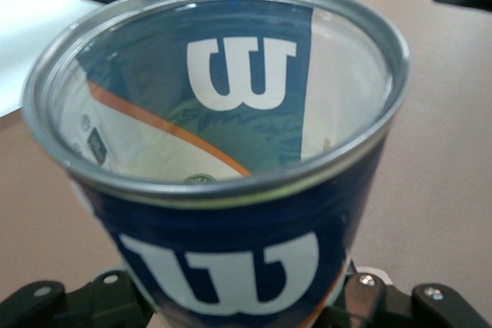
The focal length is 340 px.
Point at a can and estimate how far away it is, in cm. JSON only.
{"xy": [215, 114], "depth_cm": 15.6}
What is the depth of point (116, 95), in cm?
12.6
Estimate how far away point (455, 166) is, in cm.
31.8
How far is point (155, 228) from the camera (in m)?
0.068
